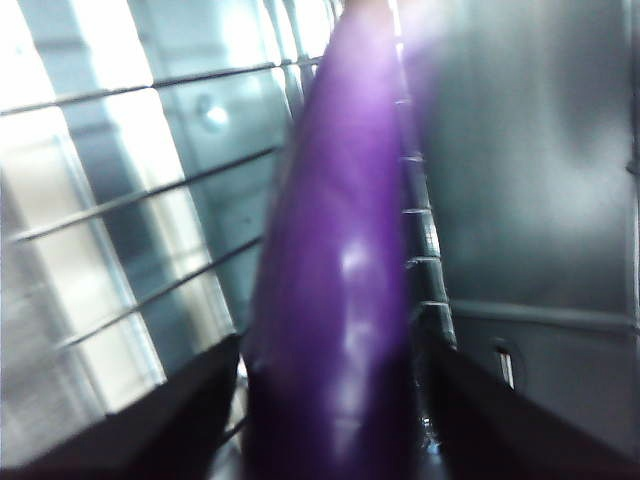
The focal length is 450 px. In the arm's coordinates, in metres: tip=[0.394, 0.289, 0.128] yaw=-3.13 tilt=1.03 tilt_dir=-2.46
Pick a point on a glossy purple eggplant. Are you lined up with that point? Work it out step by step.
Glossy purple eggplant: pixel (335, 291)
Spot straight below the gripper: (134, 338)
Offset right in the image ≈ -0.026 m (measured parallel to the ground, though from here the point appears right of the landing spot)
Offset up in the image ≈ 0.012 m
Image right, in the arm's axes = (cos(yaw), sin(yaw)) = (cos(-3.13), sin(-3.13)) = (-1.000, -0.012)
Image up, in the arm's axes = (-sin(yaw), cos(yaw)) = (0.012, -1.000)
Move = offset right * image right + offset up * image up = -0.026 * (-1.000, -0.012) + 0.012 * (0.012, -1.000) = (0.026, -0.012) m
Goal = tip + move = (0.394, 0.289) + (0.026, -0.012) = (0.420, 0.277) m
Distance to move = sqrt(0.026^2 + (-0.012)^2) = 0.029 m
Lined up (within 0.02 m)? 0.029 >= 0.02, so no
